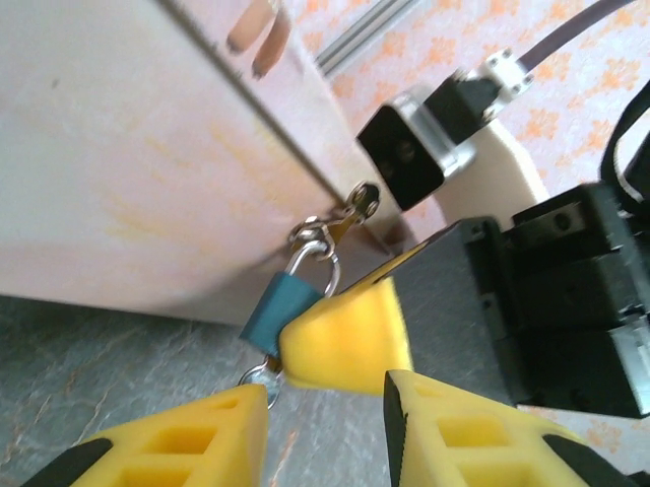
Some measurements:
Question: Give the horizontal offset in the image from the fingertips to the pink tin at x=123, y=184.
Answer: 1.7 in left

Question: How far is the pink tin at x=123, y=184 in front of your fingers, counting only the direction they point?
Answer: around 0.5 in

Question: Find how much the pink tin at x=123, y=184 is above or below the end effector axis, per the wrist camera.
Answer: 1.8 in up

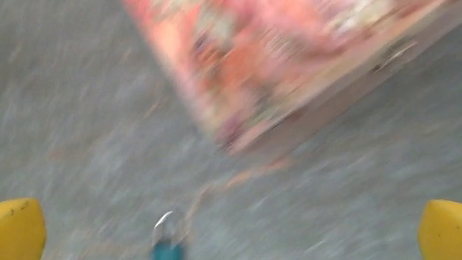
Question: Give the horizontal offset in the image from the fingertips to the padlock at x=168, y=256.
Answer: 2.0 in left

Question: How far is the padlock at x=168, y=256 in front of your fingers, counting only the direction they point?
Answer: around 5.3 in

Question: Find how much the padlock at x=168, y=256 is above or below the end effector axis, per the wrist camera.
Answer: 7.3 in down

